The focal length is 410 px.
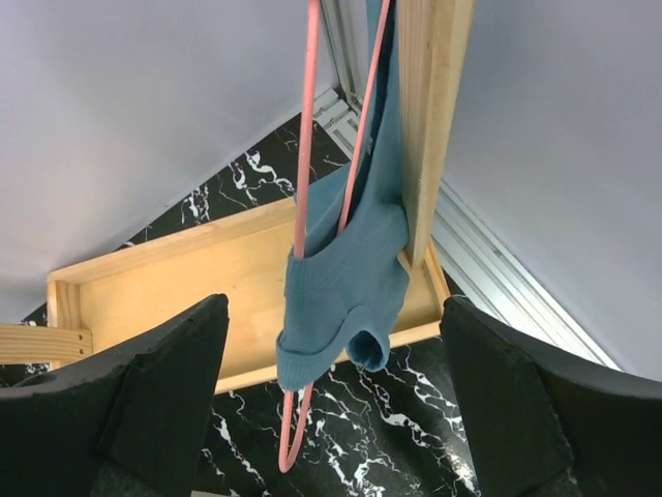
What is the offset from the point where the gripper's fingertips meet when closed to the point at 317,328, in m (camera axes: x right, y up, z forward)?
(-0.007, -0.018, 0.050)

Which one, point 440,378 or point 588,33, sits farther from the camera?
point 440,378

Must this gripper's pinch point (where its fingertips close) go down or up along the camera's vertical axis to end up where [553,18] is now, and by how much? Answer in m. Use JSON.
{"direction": "up", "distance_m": 0.183}

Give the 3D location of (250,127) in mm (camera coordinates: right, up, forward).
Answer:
(-137, 203, 656)

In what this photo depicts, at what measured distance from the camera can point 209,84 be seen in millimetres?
537

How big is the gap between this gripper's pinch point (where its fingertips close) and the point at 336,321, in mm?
76

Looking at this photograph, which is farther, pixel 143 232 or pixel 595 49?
pixel 143 232

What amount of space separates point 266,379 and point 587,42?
1.556 ft

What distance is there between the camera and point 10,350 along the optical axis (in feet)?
1.623

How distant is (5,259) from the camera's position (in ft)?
1.811

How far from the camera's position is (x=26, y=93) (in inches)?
15.90

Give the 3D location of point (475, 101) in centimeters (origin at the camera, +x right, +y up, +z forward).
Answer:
(14.9, 16.0, 42.7)

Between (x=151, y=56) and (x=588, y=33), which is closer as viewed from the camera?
(x=588, y=33)

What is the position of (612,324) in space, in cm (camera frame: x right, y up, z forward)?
(34.1, -8.8, 49.2)

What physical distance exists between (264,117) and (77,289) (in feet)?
1.354

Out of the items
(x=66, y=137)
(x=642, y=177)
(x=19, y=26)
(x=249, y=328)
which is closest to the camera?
(x=642, y=177)

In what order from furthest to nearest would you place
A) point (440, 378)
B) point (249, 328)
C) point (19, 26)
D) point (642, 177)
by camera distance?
point (249, 328), point (440, 378), point (19, 26), point (642, 177)

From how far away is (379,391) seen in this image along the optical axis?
550 millimetres

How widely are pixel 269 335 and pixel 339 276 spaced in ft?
1.278

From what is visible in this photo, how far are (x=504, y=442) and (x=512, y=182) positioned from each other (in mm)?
436

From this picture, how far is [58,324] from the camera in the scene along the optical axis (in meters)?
0.596

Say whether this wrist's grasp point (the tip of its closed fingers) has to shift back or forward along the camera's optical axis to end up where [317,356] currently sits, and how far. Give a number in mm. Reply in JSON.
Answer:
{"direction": "forward", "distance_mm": 49}

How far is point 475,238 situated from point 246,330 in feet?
1.197

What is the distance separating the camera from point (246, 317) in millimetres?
600

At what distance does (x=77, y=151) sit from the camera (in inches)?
19.35

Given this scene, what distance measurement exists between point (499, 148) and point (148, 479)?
0.457 metres

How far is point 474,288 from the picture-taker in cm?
57.6
